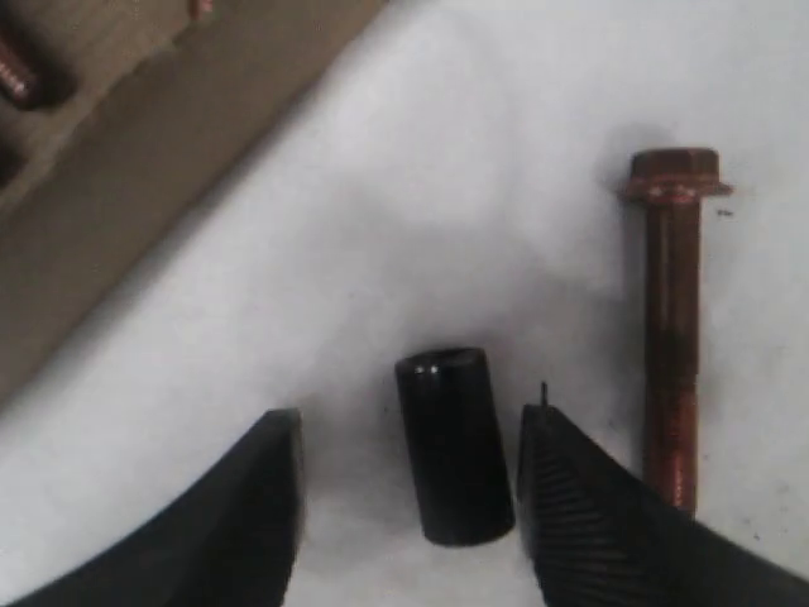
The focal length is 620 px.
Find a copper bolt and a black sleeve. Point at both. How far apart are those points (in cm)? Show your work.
Copper bolt: pixel (668, 342), depth ≈ 12.6 cm
Black sleeve: pixel (454, 441), depth ≈ 11.6 cm
Difference in the image plane ≈ 4.7 cm
Depth difference = 12.6 - 11.6 = 1.0 cm
Straight-line distance = √(difference in the image plane² + depth difference²) = √(4.7² + 1.0²) = 4.8 cm
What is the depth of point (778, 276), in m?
0.134
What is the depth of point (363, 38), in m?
0.127
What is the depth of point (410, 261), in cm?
12.9
